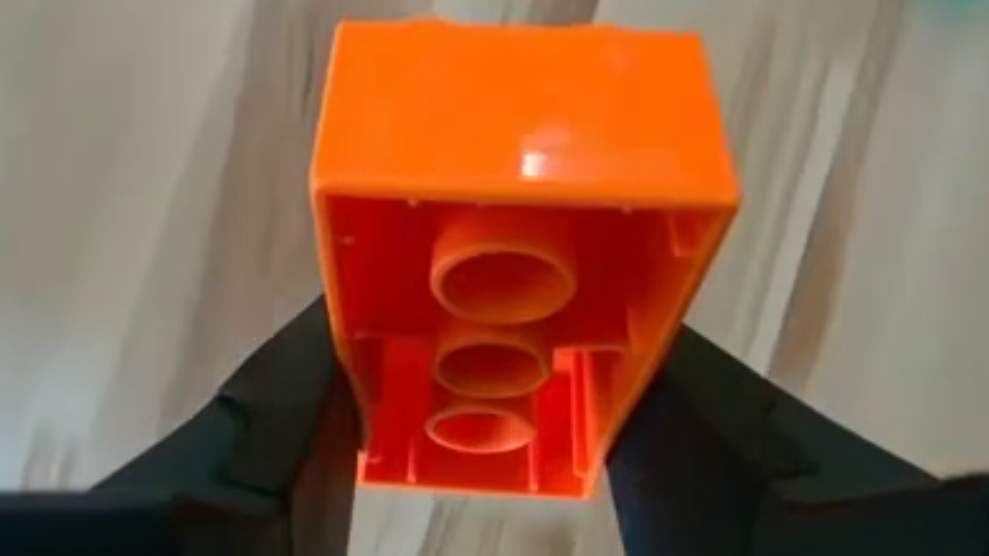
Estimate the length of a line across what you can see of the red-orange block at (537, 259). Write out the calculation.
True span ≈ 3.1 cm
Edge pixels: (320, 253), (705, 265)
Span in pixels = √((705 − 320)² + (265 − 253)²) = 385 px
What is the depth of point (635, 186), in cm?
6.0
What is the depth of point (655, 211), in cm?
6.7
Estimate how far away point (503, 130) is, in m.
0.064
